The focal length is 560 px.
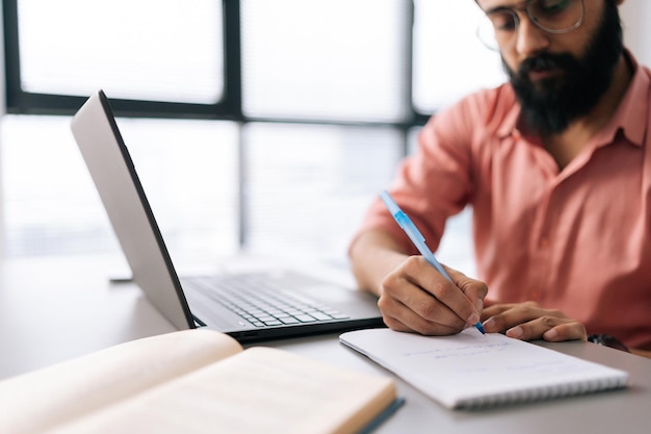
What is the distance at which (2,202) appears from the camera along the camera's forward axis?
202cm

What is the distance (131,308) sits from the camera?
2.74 feet

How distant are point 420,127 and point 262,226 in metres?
1.01

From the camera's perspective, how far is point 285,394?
41cm

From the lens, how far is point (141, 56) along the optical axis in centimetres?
229

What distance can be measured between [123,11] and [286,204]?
1083mm

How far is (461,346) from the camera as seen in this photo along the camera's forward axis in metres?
0.58

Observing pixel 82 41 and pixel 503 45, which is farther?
pixel 82 41

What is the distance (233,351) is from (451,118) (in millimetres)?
1001

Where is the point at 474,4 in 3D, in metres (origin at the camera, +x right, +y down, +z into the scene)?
(0.32, -0.46, 1.22)

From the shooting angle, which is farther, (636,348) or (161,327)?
(636,348)

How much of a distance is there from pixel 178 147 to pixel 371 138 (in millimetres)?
1026

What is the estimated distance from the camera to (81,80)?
2.18 meters

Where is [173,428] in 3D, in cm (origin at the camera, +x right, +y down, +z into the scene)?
(-10, 14, 36)

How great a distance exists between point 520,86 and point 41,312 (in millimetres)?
1000

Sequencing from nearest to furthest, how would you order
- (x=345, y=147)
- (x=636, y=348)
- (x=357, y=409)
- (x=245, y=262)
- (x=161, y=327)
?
(x=357, y=409), (x=161, y=327), (x=636, y=348), (x=245, y=262), (x=345, y=147)

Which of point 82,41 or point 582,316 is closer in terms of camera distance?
point 582,316

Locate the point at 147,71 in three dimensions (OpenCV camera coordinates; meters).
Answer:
(-0.73, -0.60, 2.29)

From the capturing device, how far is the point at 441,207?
129cm

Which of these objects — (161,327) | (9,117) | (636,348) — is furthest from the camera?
(9,117)

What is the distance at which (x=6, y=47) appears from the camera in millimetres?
2049

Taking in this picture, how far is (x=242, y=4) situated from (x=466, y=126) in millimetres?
1494

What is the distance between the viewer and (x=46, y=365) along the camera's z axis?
0.57 metres
